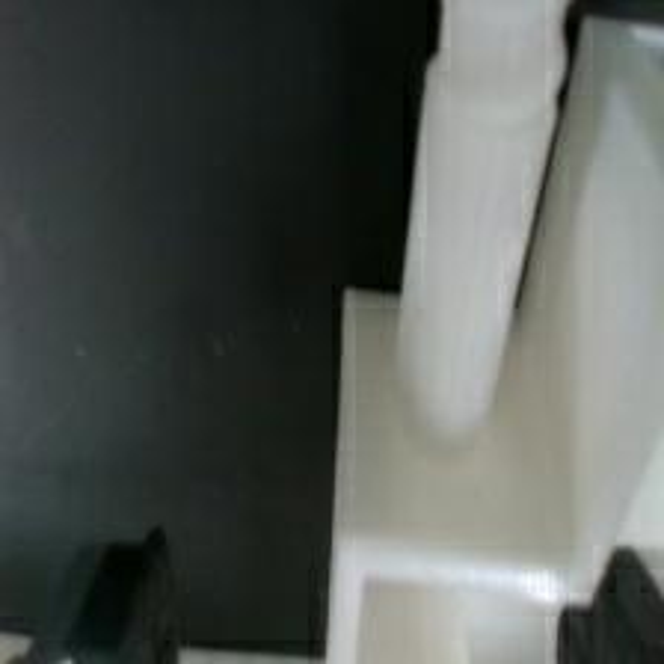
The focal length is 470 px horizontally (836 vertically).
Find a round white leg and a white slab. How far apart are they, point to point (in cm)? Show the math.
Round white leg: at (475, 238), depth ~ 5.7 cm
White slab: at (511, 475), depth ~ 6.9 cm
Difference in the image plane ~ 2.0 cm
Depth difference = 6.9 - 5.7 = 1.2 cm
Distance = sqrt(difference in the image plane**2 + depth difference**2) = sqrt(2.0**2 + 1.2**2) = 2.3 cm
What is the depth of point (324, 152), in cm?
7.4
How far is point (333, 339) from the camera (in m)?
0.09
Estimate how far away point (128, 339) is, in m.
0.09
